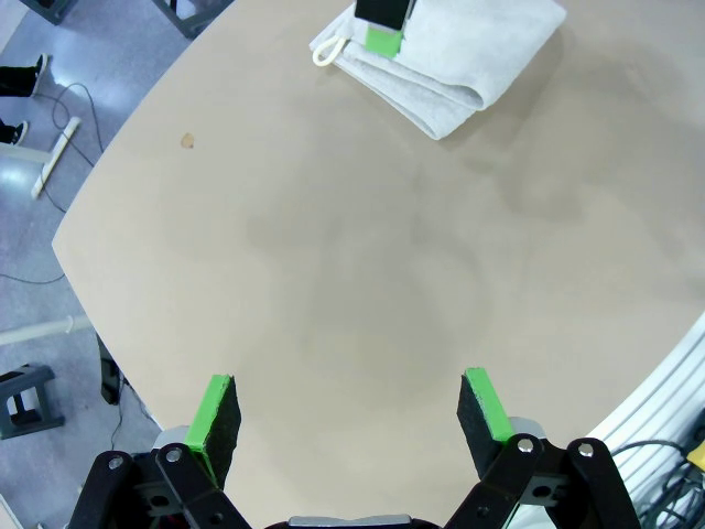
[request] depth from camera for the point at (272, 326)
Options: 651 millimetres | 375 millimetres | 216 millimetres | 1130 millimetres
[reply] 375 millimetres
[request] Find the distance between the point at (32, 343) and the camera.
Options: 673 millimetres | 1620 millimetres | 2513 millimetres | 1044 millimetres
[reply] 1620 millimetres
[request] Which is the more faraway one, the point at (170, 497) or the point at (275, 412)?
Options: the point at (170, 497) | the point at (275, 412)
[reply] the point at (275, 412)
[request] From the camera, how far is the point at (513, 450)?
Options: 94 millimetres | 189 millimetres | 46 millimetres
[reply] 94 millimetres
[request] For this image, determine the depth of the point at (134, 386).
Options: 597 millimetres | 417 millimetres | 856 millimetres | 1226 millimetres
[reply] 417 millimetres
[request] How far off is the point at (267, 325) from whoever took this picture?
Options: 187 millimetres | 93 millimetres | 46 millimetres | 376 millimetres
[reply] 376 millimetres
